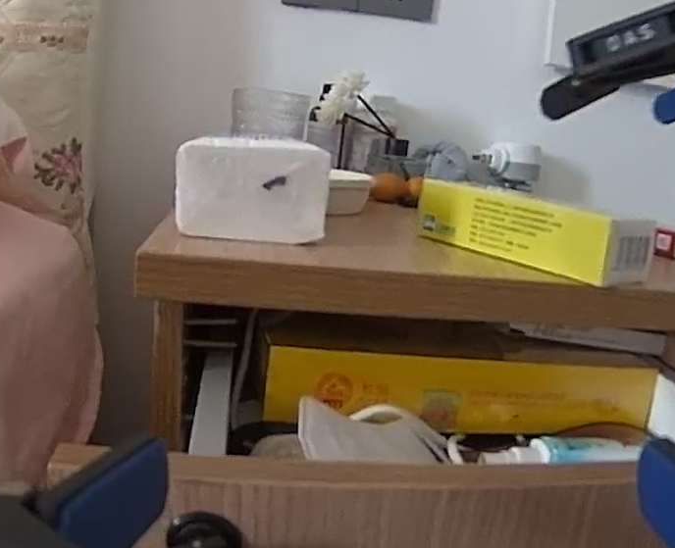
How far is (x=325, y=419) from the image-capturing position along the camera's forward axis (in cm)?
37.3

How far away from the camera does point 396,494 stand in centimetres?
21.3

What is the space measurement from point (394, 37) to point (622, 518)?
2.203 feet

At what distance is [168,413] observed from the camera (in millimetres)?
404

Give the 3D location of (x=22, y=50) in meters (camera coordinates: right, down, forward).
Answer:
(-0.304, -0.210, 0.624)

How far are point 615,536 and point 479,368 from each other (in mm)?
222

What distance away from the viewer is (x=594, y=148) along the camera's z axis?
2.776 ft

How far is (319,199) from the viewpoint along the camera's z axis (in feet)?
1.387

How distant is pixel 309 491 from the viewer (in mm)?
210

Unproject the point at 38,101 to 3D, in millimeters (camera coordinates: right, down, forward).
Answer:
(-289, -164, 643)

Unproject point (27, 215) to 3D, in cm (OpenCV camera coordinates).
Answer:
(-27.8, -5.2, 60.8)

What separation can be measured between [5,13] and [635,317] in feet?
1.982

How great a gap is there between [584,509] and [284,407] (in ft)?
0.745

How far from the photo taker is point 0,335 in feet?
1.408

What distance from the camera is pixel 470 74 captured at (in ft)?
2.667

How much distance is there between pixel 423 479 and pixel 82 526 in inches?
5.35

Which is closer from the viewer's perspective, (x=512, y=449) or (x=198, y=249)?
(x=198, y=249)

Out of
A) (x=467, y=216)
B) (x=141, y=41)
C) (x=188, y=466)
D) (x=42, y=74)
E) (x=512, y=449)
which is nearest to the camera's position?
(x=188, y=466)

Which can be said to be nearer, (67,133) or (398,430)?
(398,430)

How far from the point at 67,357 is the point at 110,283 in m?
0.293

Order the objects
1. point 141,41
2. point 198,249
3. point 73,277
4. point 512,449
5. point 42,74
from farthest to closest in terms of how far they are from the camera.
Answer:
point 141,41
point 42,74
point 73,277
point 512,449
point 198,249

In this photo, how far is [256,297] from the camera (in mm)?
379
